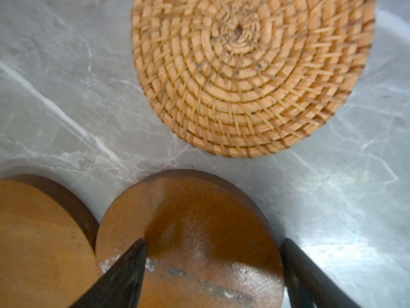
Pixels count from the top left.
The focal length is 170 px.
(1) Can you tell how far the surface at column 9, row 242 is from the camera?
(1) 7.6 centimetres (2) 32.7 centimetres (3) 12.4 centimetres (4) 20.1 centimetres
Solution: 3
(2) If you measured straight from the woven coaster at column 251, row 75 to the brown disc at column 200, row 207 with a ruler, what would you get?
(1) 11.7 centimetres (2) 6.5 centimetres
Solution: 2
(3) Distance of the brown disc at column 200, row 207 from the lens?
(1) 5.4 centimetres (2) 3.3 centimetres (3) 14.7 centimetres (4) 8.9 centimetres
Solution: 4
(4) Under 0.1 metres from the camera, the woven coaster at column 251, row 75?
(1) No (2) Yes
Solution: 2
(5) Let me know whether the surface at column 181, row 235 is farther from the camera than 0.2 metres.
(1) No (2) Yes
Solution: 1
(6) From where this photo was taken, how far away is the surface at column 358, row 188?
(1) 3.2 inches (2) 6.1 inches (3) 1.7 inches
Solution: 1
